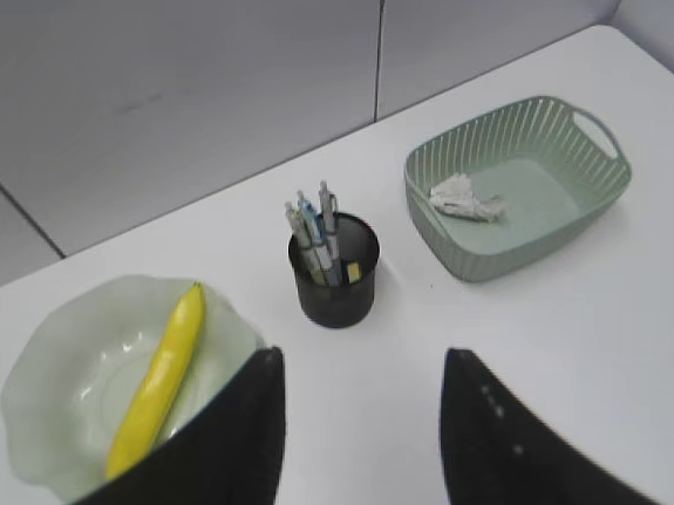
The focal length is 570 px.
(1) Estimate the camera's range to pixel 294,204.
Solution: Approx. 659 mm.
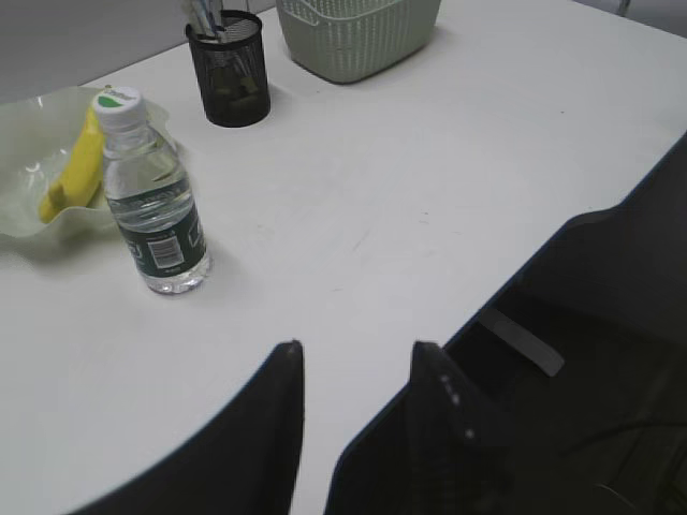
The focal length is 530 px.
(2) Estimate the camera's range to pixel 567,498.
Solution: Approx. 64 mm.
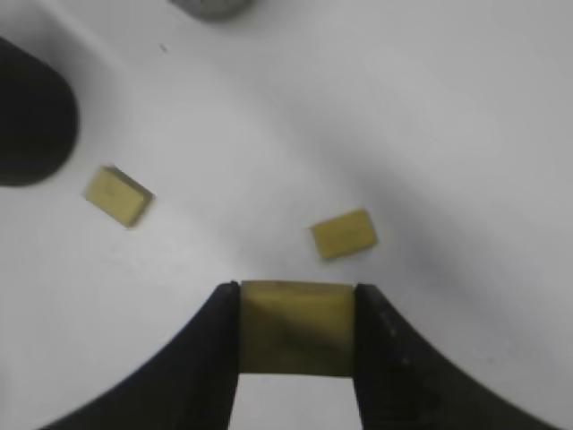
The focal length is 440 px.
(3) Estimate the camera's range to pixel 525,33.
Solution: Approx. 254 mm.
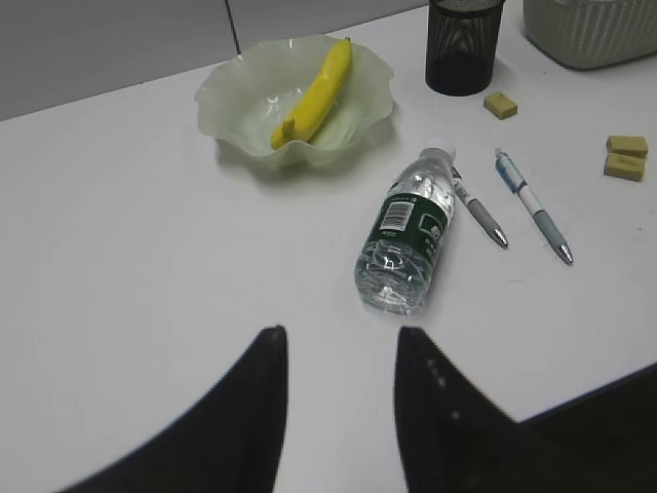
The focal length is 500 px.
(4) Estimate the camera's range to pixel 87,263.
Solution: Approx. 472 mm.
